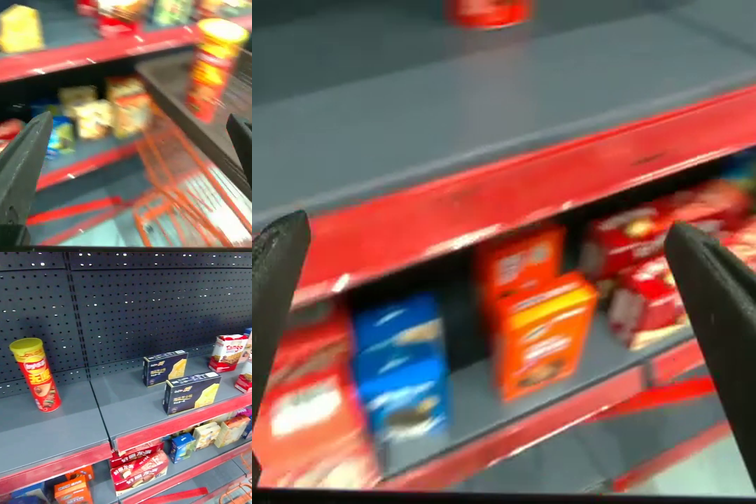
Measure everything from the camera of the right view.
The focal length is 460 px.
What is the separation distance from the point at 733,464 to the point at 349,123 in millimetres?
1082

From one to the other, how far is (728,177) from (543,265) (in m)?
0.33

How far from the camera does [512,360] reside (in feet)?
1.78

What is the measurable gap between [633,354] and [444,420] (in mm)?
274

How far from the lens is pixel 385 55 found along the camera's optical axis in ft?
1.21

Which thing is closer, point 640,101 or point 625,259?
point 640,101

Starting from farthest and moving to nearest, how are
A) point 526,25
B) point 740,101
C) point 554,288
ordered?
1. point 554,288
2. point 526,25
3. point 740,101

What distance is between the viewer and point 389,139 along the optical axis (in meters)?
0.28

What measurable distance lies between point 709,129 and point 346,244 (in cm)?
24.4

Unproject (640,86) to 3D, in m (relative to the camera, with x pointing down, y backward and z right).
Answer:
(-0.111, -0.329, 0.090)

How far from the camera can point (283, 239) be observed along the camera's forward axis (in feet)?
0.35

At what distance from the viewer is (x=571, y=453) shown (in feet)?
3.09

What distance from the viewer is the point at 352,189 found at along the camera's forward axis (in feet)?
0.81

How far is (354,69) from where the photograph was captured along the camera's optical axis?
0.35m

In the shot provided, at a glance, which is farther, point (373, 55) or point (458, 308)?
point (458, 308)

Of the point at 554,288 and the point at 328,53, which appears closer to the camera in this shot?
the point at 328,53

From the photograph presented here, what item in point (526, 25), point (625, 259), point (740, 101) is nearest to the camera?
point (740, 101)

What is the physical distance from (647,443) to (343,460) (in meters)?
0.70

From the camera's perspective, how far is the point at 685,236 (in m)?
0.12

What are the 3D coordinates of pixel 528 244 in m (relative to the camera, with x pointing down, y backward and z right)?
(-0.009, -0.574, 0.027)

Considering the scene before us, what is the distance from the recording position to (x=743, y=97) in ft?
1.09

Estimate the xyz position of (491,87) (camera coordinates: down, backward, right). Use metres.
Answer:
(-0.114, -0.329, -0.009)

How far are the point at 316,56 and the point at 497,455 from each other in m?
0.50
